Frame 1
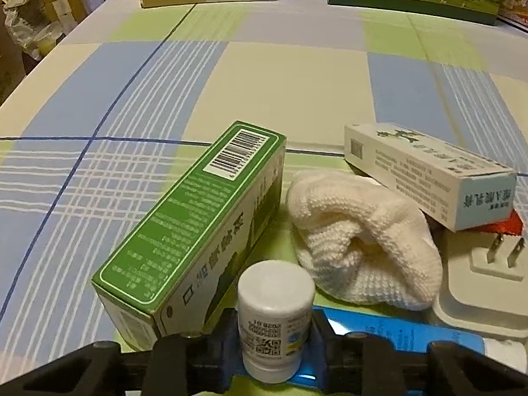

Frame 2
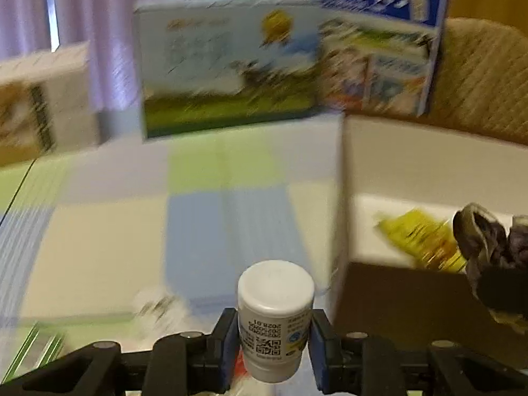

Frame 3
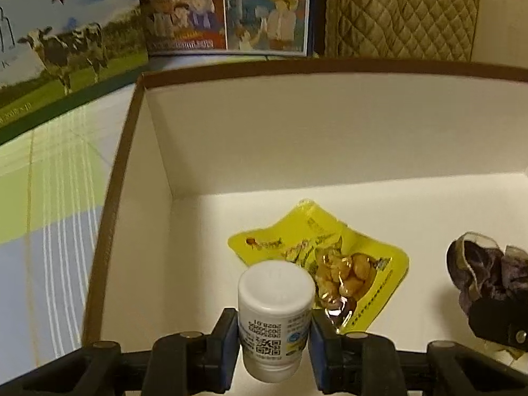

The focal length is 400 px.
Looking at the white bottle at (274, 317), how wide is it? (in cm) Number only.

2.4

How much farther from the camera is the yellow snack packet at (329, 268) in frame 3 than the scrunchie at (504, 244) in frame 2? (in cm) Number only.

9.1

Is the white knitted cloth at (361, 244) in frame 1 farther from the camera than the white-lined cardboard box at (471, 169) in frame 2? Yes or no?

no

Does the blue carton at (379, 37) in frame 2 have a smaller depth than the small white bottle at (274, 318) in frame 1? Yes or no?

no

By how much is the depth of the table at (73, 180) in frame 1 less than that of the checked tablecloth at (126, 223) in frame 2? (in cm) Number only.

17.6

